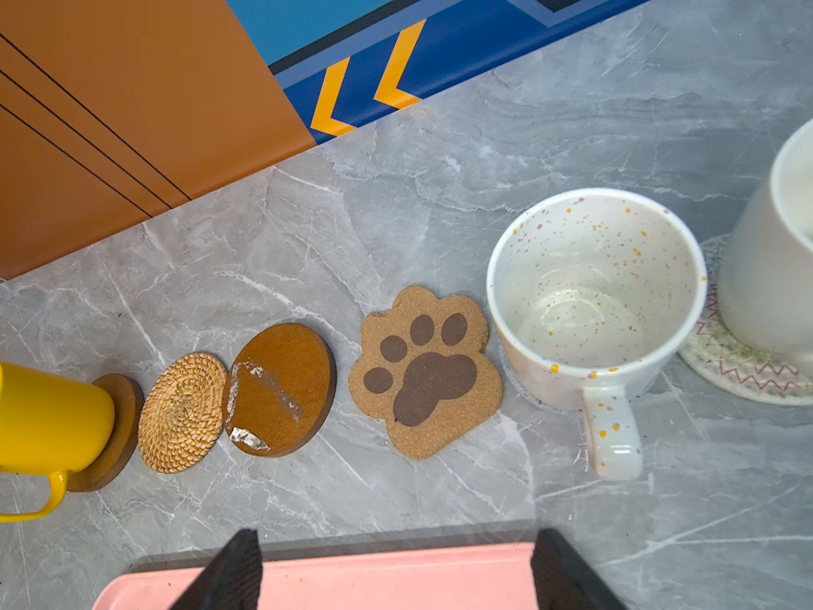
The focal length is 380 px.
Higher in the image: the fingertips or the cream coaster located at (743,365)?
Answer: the cream coaster located at (743,365)
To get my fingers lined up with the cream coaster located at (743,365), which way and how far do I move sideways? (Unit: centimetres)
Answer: right: 20.0
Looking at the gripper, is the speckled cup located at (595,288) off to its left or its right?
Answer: right
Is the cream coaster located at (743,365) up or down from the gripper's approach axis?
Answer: down
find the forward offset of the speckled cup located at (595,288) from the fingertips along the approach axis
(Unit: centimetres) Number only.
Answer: 17.6
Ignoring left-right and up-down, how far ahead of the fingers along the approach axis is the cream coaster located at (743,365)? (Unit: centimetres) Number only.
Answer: 12.4
